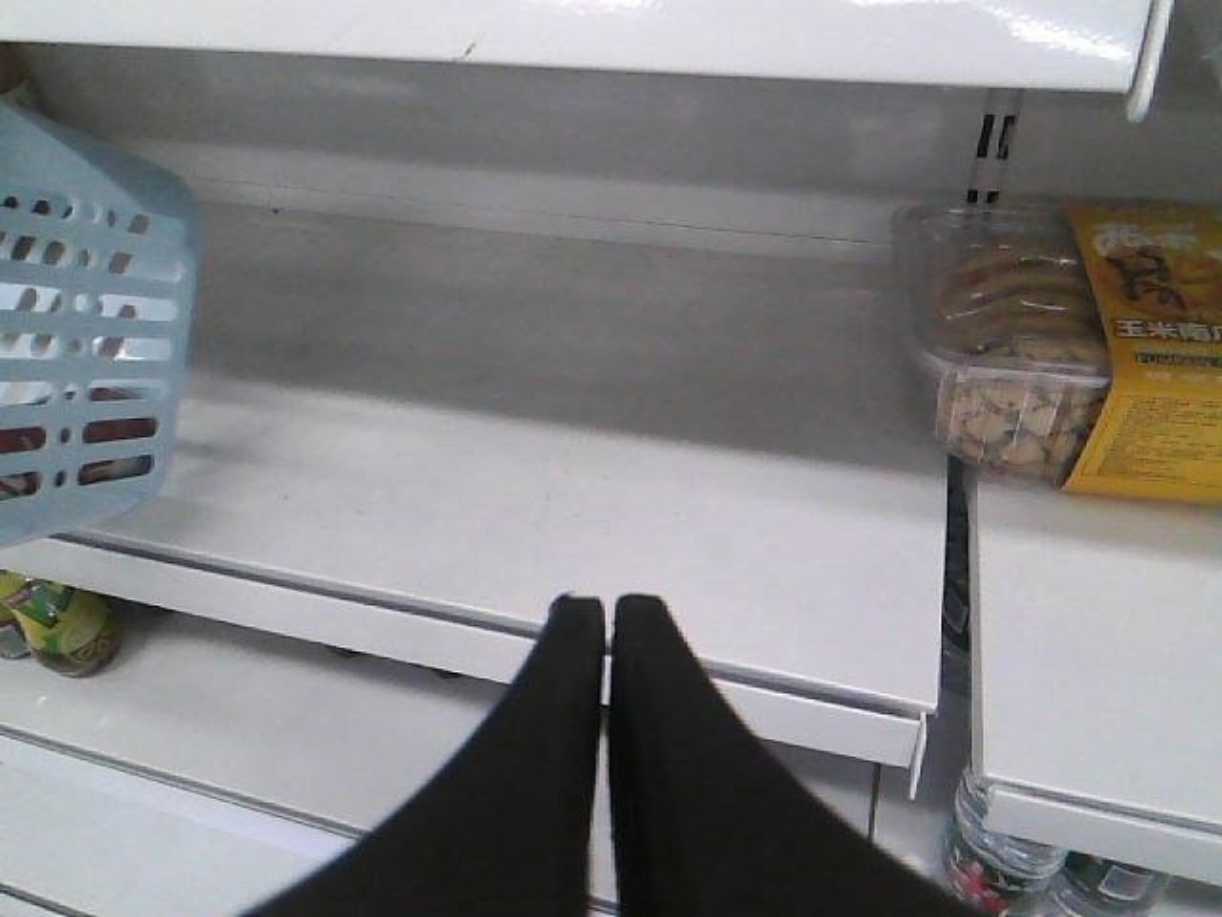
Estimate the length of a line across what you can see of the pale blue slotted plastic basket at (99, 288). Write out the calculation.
Real size ≈ 18.0 cm
Edges: (99, 144), (99, 518)
Apparent size = 518 − 144 = 374 px
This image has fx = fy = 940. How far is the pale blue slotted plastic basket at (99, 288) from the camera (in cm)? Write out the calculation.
Distance = focal length × real size / apparent size = 940 × 18.0 / 374 = 45.2 cm
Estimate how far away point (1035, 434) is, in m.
0.449
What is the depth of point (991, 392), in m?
0.437
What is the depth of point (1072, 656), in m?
0.403
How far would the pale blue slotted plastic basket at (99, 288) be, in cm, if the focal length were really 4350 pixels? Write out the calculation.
Distance = focal length × real size / apparent size = 4350 × 18.0 / 374 = 209.4 cm
